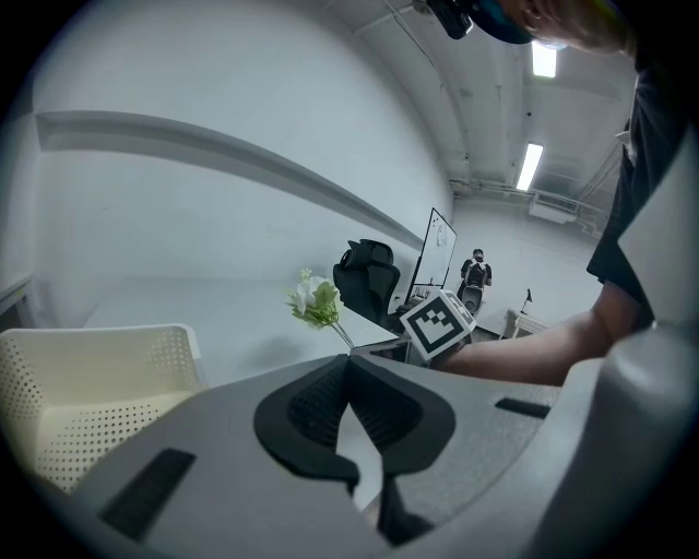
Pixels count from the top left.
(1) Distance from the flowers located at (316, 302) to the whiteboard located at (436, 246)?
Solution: 2.07 m
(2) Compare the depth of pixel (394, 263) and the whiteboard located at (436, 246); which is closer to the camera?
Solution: The whiteboard located at (436, 246)
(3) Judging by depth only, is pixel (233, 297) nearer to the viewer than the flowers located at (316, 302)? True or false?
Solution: False
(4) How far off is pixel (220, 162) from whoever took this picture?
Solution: 0.64 m
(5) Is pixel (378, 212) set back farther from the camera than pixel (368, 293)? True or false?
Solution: True
